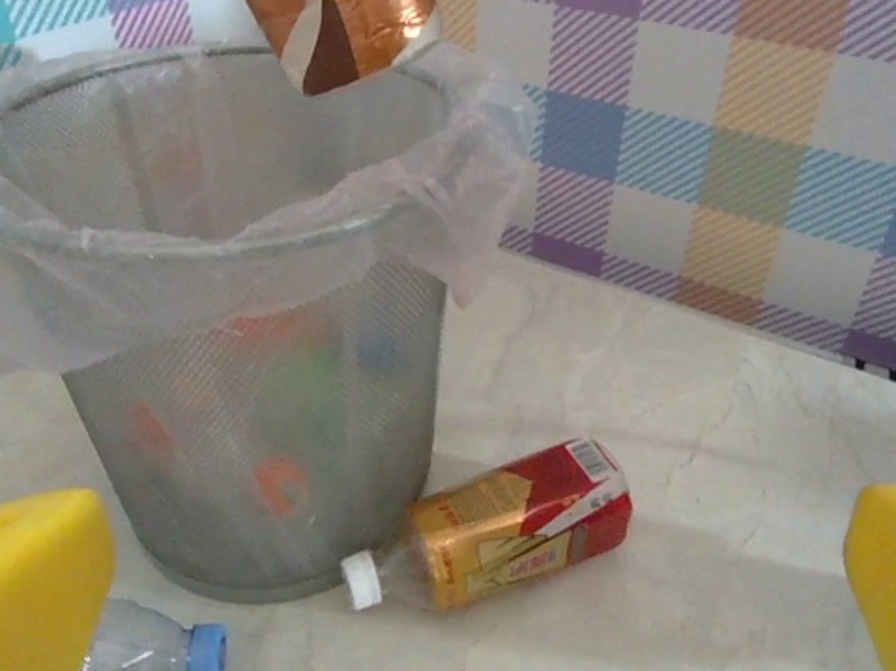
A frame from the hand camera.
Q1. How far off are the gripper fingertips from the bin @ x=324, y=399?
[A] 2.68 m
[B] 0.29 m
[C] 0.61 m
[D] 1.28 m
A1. B

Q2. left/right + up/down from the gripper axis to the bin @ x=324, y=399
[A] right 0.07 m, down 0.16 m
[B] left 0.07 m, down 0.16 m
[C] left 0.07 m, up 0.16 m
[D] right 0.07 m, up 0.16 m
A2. B

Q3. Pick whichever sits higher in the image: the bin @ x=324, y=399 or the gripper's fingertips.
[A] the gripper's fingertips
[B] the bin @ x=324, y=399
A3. B

